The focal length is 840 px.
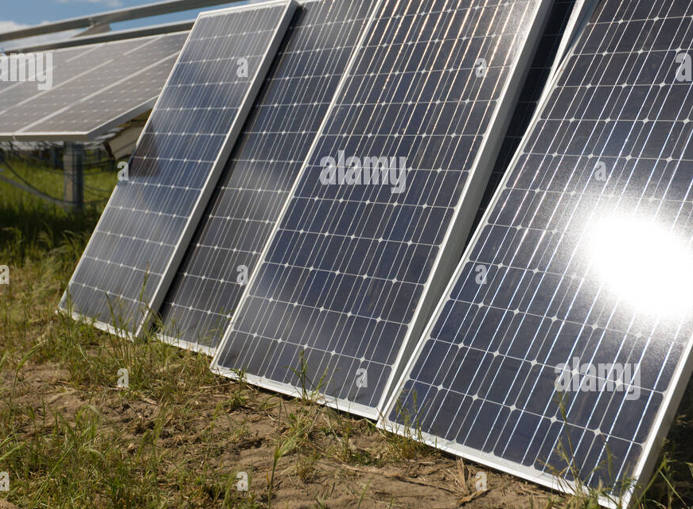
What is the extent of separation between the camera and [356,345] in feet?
19.1

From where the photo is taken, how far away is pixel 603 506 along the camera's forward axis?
4.13 meters

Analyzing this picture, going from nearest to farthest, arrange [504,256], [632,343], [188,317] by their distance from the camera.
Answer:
[632,343], [504,256], [188,317]

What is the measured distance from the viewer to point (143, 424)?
5.81 metres

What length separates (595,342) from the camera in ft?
15.2

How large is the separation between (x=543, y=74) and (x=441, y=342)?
218cm

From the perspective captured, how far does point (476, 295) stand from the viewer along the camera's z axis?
5.31m

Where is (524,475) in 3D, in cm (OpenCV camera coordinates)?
(95, 117, 452)

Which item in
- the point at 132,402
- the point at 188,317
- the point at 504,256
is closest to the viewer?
the point at 504,256

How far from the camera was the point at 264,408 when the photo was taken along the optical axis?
5986 mm

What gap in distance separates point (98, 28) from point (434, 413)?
13.4m

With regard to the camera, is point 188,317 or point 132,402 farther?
point 188,317

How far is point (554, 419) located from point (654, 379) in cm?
58

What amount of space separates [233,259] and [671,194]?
12.6 feet

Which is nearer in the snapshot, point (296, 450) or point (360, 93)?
point (296, 450)

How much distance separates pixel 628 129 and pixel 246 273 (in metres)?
3.38

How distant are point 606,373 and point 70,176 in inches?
447

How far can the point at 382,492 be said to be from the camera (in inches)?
183

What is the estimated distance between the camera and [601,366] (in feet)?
14.8

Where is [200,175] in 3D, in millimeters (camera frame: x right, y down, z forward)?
(-1400, -763, 8093)

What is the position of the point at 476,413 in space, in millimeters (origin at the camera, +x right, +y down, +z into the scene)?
(750, 914, 4898)

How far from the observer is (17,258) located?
35.8ft

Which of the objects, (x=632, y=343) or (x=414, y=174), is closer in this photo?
(x=632, y=343)
